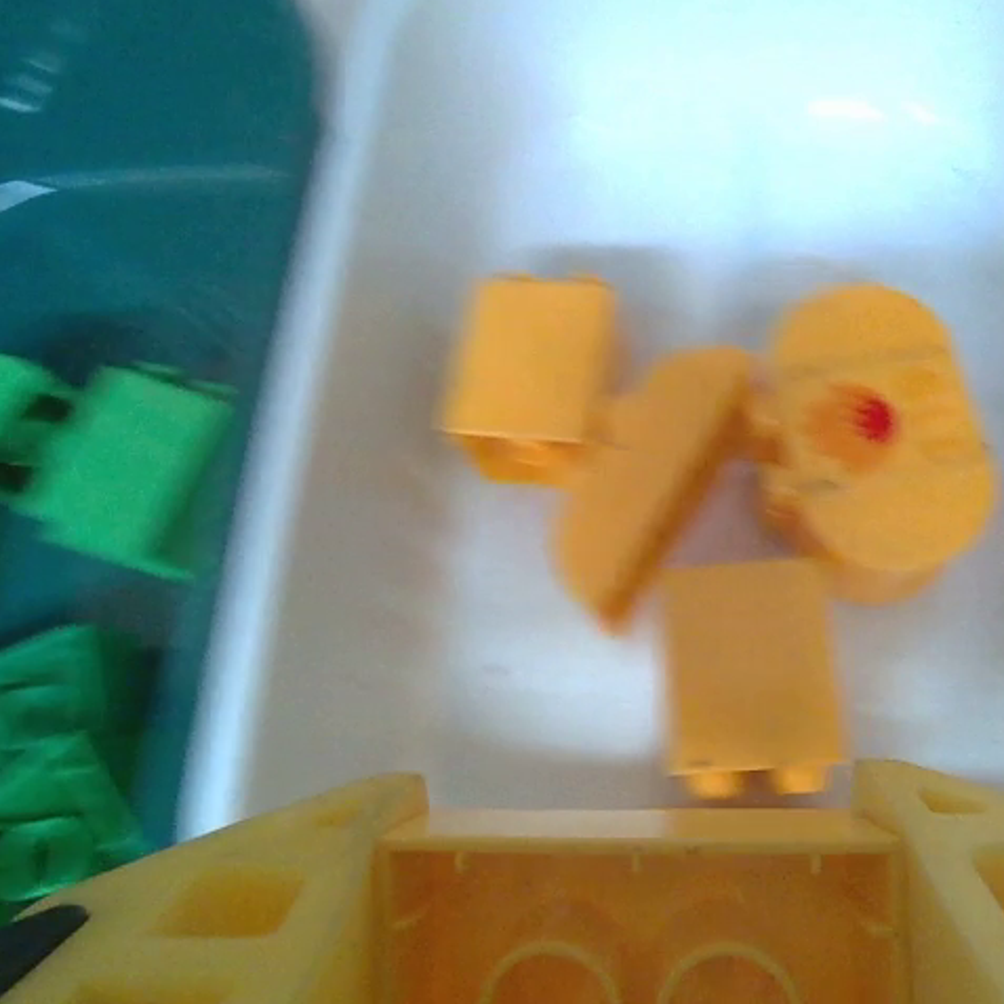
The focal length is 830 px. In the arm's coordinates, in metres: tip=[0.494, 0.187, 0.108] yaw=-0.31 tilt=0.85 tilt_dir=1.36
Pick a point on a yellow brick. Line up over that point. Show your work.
Yellow brick: at (636, 901)
Where the gripper would land: (632, 816)
Offset right in the image ~ 0.002 m
Offset up in the image ~ -0.008 m
Image right, in the arm's axes = (cos(yaw), sin(yaw)) = (cos(-0.31), sin(-0.31)) = (0.952, -0.305)
Image up, in the arm's axes = (-sin(yaw), cos(yaw)) = (0.305, 0.952)
Move = offset right * image right + offset up * image up = 0.002 * (0.952, -0.305) + (-0.008) * (0.305, 0.952) = (-0.001, -0.008) m
New position = tip + move = (0.494, 0.187) + (-0.001, -0.008) = (0.493, 0.179) m
Length of the move = sqrt((-0.001)**2 + (-0.008)**2) = 0.008 m
Lined up already (within 0.02 m)? 0.008 < 0.02, so yes
